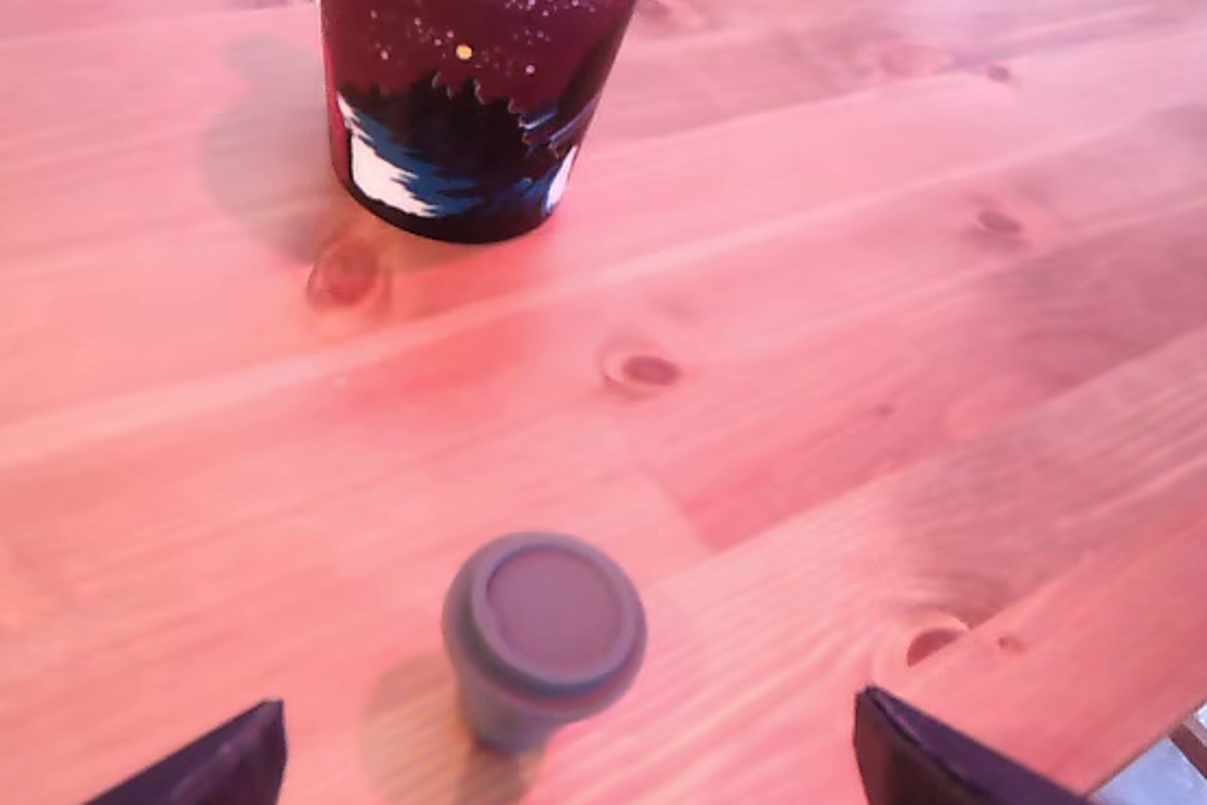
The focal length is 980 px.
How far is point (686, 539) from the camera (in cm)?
23.6
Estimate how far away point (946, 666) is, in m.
0.23
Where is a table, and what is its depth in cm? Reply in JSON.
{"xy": [86, 411], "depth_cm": 22.2}
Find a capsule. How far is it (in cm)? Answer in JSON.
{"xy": [542, 635], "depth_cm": 16.4}
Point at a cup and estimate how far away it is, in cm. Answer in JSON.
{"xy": [472, 105], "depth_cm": 23.7}
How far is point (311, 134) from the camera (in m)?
0.29
